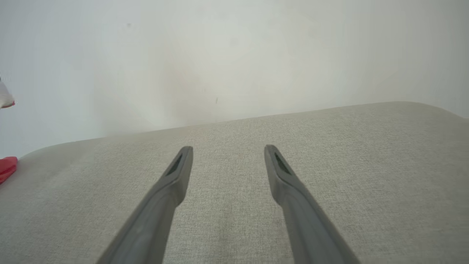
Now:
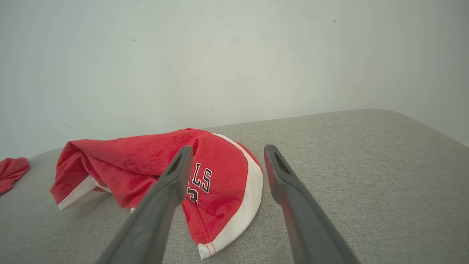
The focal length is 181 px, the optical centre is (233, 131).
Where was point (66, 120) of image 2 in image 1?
[62, 114]
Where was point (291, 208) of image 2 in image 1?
on the gripper
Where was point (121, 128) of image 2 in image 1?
[119, 123]
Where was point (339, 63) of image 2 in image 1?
[363, 47]
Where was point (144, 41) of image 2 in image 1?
[140, 25]
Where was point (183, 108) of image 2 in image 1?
[184, 101]
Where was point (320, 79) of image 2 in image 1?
[341, 67]
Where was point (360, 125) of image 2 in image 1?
[395, 121]
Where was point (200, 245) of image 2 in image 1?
out of view
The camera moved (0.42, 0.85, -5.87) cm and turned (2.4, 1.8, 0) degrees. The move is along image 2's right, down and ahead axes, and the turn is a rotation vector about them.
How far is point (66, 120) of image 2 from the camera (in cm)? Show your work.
Match in image 1: (62, 114)
Lens distortion: too large to triangulate
Depth ≈ 65.9 cm
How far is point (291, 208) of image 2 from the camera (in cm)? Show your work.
Match in image 1: it moves with the camera, so can't triangulate
Depth ≈ 7.3 cm
